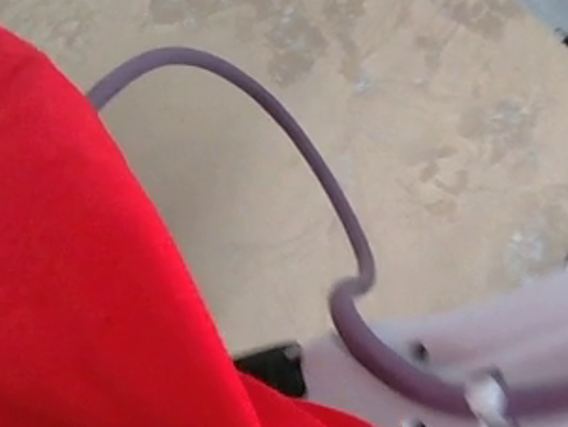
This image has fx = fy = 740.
**I need to know which of the spot at column 397, row 386 and the spot at column 320, row 284 is farther from the camera.**
the spot at column 320, row 284

**what's the real distance the spot at column 143, row 61 to the spot at column 320, row 284**
17.3 centimeters

**Which is closer to where the photo was taken from, the spot at column 143, row 61 or the spot at column 555, row 397?**
the spot at column 555, row 397

**How far from the camera would you say the spot at column 316, row 309 is?**
43.8 centimeters

